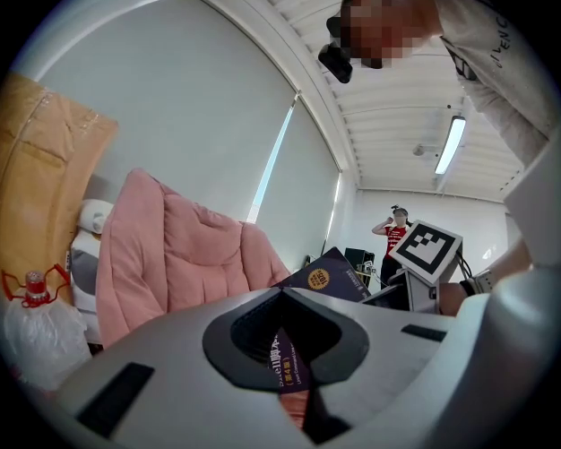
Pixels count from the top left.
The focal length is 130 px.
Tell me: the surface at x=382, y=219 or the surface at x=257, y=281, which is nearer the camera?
The surface at x=257, y=281, it seems.
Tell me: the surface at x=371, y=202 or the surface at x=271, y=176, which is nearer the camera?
The surface at x=271, y=176, it seems.
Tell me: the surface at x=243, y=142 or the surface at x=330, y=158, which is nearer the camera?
The surface at x=243, y=142, it seems.
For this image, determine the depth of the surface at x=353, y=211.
It's 296 cm away.
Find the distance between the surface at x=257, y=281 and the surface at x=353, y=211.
Just about 308 cm.
